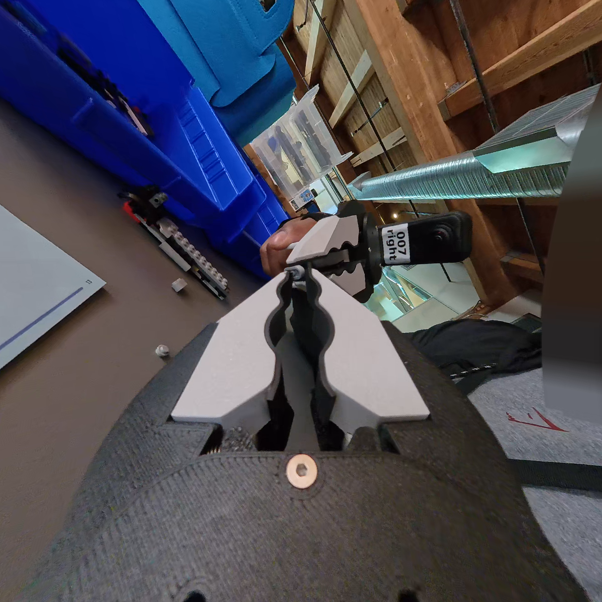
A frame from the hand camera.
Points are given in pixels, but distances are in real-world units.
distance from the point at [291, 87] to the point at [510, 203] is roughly 3723 millimeters
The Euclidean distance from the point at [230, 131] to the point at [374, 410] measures 594 millimeters.
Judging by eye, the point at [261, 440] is 199 millimeters from the camera.
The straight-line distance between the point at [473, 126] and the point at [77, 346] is 4612 millimeters.
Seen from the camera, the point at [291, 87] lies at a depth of 489 millimeters.
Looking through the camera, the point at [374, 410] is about 65 millimeters away.
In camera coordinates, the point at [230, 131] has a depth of 504 millimeters.
